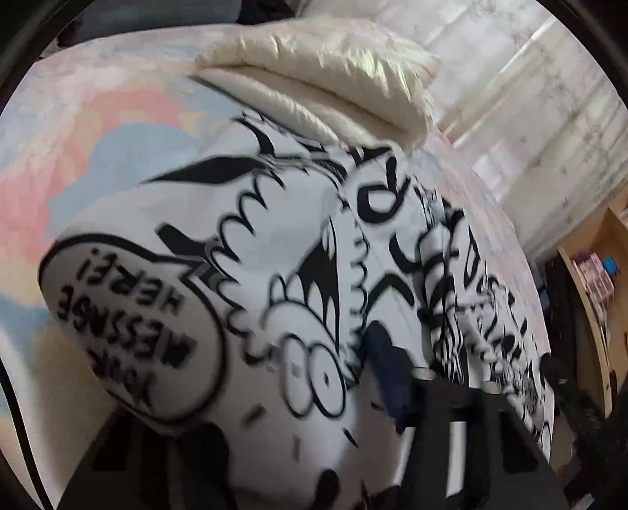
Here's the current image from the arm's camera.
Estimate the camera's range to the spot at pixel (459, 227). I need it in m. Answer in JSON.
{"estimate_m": 0.209}
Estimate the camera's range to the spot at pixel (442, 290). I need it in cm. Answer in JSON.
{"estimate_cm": 15.8}
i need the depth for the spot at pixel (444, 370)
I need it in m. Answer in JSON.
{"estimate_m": 0.127}
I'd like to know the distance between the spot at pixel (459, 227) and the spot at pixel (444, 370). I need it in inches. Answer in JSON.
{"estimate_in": 5.8}
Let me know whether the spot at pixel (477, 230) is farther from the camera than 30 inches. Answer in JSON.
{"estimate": false}
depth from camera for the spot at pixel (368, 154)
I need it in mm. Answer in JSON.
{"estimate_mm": 172}
